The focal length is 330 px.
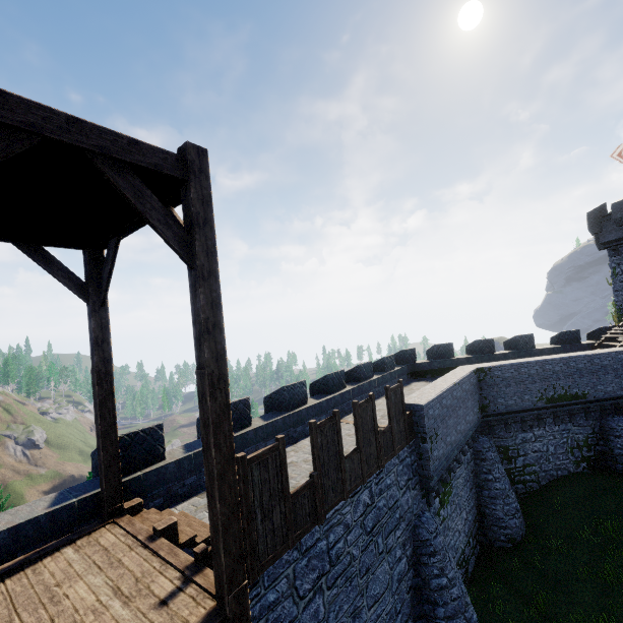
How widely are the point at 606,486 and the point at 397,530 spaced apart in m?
14.7

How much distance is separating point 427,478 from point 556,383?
11892mm

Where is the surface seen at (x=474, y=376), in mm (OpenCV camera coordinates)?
(8539, 3469, 17213)

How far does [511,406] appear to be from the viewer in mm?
17962

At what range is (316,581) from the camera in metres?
7.00

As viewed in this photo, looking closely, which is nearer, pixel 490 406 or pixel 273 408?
pixel 273 408

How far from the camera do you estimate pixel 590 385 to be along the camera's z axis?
61.0ft

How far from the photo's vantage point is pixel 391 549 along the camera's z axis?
967 cm

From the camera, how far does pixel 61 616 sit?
4.21 m

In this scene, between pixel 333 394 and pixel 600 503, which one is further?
pixel 600 503

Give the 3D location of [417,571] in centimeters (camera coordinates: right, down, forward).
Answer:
(346, 857, 1062)

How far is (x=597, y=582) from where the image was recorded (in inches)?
499

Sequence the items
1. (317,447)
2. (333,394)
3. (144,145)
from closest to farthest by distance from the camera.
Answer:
(144,145) < (317,447) < (333,394)

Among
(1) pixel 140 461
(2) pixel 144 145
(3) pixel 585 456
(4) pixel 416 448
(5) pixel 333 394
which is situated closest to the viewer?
(2) pixel 144 145

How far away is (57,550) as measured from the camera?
18.5ft

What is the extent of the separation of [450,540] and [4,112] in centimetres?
1774

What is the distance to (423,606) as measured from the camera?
10382mm

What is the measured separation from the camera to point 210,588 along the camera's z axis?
4385 millimetres

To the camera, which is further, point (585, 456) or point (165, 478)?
point (585, 456)

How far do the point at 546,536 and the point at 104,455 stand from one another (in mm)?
19540

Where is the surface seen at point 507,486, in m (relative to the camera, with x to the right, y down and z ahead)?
(10.02, 9.00, 16.69)

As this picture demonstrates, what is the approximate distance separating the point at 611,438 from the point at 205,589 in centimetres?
2343

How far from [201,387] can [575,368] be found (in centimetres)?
2185
